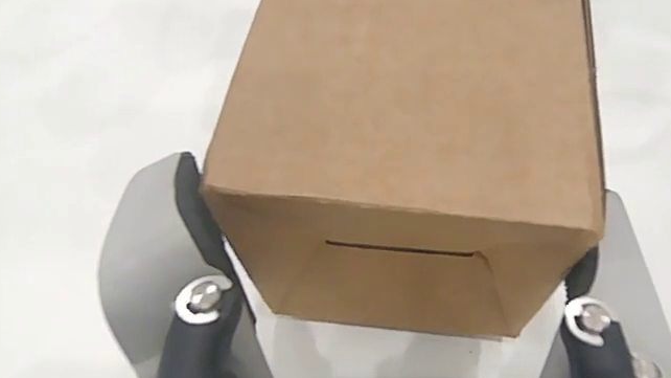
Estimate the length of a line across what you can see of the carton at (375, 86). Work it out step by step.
Physical size ≈ 8.4 cm
Endpoints: (245, 43), (600, 161)
Size in the image = √((600 - 245)² + (161 - 43)²) = 374 px
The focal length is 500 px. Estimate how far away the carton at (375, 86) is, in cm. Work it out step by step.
Depth = focal length · physical size / size in the image = 500 · 8.4 / 374 = 11.2 cm
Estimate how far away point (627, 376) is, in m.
0.08
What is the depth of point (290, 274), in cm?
12.8
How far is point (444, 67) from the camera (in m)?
0.12
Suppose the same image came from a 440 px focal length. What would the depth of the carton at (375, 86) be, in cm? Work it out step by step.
Depth = focal length · physical size / size in the image = 440 · 8.4 / 374 = 9.9 cm
